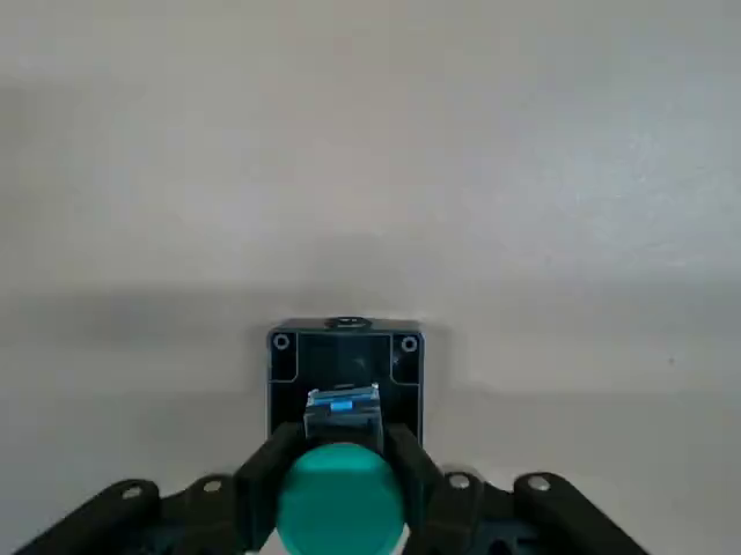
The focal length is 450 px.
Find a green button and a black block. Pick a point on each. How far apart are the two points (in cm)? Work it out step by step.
Green button: pixel (340, 501), depth ≈ 13.4 cm
Black block: pixel (347, 357), depth ≈ 20.5 cm
Offset across the image ≈ 3.1 cm
Depth offset = 20.5 - 13.4 = 7.1 cm
Straight-line distance = √(offset across the image² + depth offset²) = √(3.1² + 7.1²) = 7.7 cm
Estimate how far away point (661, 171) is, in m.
0.222
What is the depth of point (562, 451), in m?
0.232
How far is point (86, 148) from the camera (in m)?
0.242
